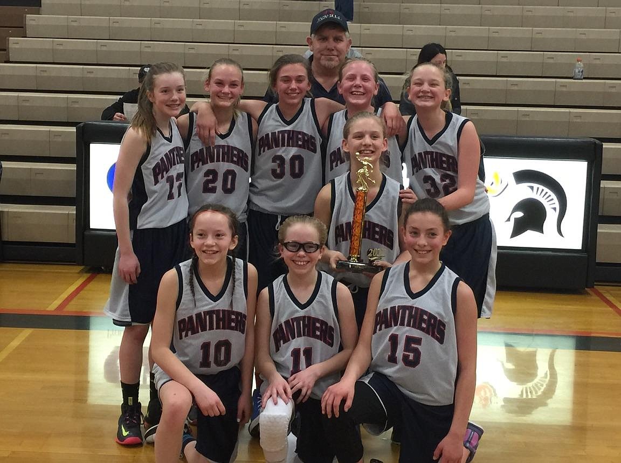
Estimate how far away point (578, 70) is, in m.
7.457
